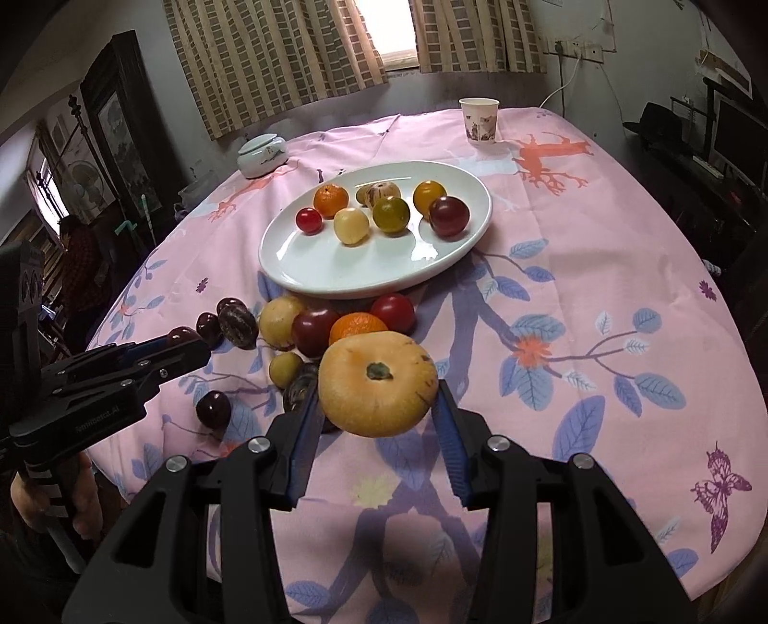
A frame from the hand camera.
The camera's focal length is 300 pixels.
Query: How much is the width of the flat yellow-orange fruit in inches? Round it.
Result: 2
Query: Which one's nearer, the flat yellow-orange fruit or the paper cup?
Result: flat yellow-orange fruit
Query: Which is further into the scene, the white oval plate or the lidded white jar?
Result: lidded white jar
